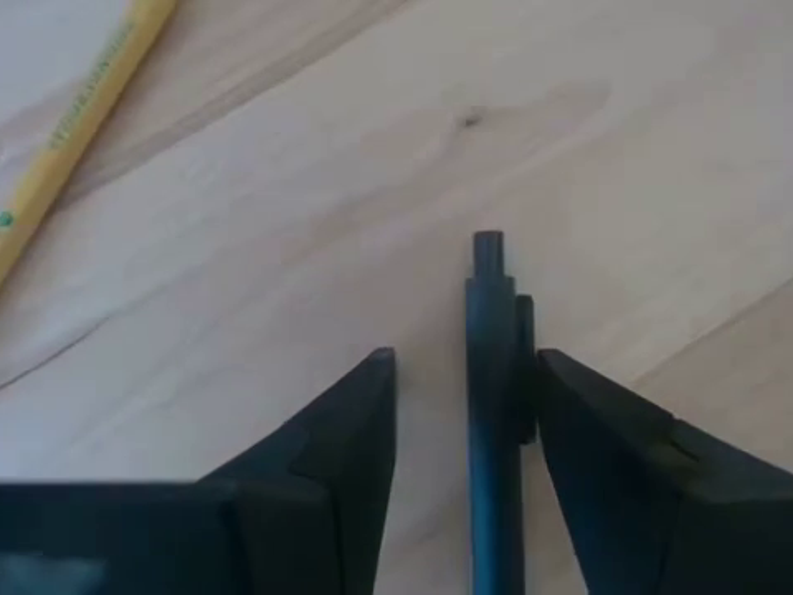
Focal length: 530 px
Check the distance from my fingertips to the short black pen at pixel (494, 389). A rough figure will do.
0.01 meters
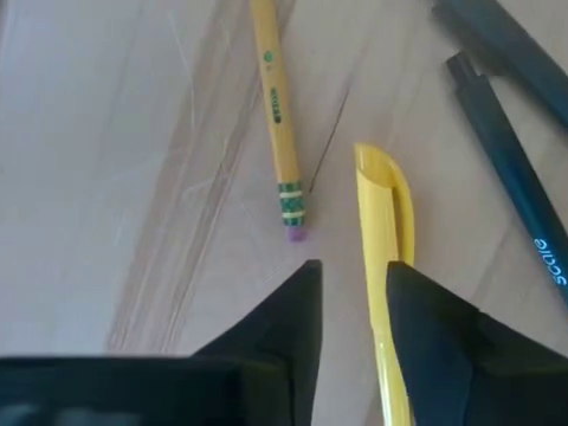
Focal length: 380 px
Check the distance from my fingertips to the yellow pen at pixel (381, 225). A rough figure will do.
0.02 meters
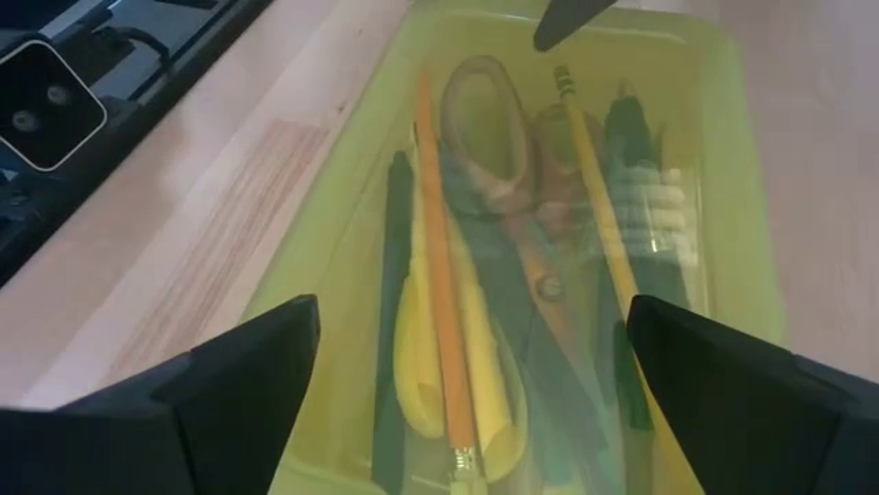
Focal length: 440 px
Check the distance from my fingertips to the lid at pixel (550, 206). A rough figure will do.
0.09 meters
